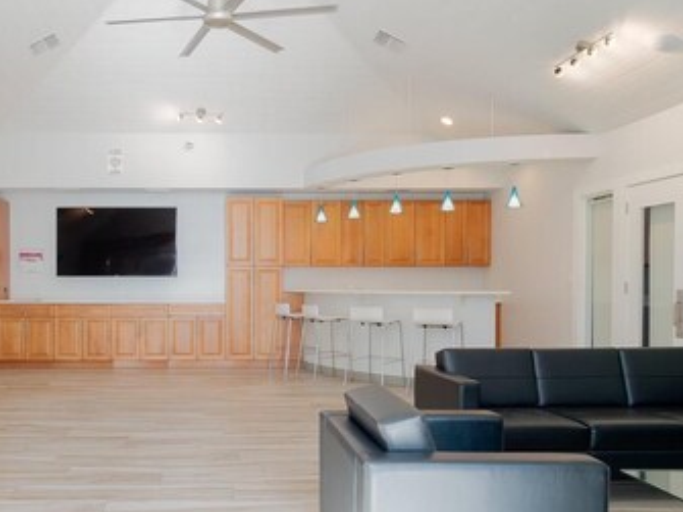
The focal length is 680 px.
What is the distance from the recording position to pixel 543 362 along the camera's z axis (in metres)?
4.66

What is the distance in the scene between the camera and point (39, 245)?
9704 mm

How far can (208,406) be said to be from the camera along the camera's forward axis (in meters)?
6.48

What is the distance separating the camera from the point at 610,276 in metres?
7.70

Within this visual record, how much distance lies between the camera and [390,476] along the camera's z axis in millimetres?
2091

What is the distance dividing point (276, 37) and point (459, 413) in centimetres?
566

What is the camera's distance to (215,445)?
4886 mm

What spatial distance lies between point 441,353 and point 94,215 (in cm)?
676

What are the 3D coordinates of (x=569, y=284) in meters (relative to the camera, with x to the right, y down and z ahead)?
(2.51, 0.35, 8.18)

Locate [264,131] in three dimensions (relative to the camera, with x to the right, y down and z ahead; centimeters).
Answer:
(-111, -173, 952)

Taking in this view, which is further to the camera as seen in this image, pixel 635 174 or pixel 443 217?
pixel 443 217

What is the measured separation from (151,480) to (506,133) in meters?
6.79

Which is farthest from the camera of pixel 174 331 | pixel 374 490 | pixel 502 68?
pixel 174 331

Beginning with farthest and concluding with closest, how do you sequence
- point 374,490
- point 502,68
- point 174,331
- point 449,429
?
point 174,331 > point 502,68 > point 449,429 > point 374,490

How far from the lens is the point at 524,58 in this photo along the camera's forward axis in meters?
6.75

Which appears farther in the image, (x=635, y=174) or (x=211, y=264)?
(x=211, y=264)

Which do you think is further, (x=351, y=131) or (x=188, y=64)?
(x=351, y=131)

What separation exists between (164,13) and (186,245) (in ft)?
12.9

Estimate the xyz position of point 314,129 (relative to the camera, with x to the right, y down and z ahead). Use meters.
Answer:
(-0.41, -1.74, 9.59)

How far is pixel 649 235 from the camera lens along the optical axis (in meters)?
7.10

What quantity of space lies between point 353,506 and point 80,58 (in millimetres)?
6965

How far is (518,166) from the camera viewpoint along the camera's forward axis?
953cm

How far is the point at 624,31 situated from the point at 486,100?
2498mm
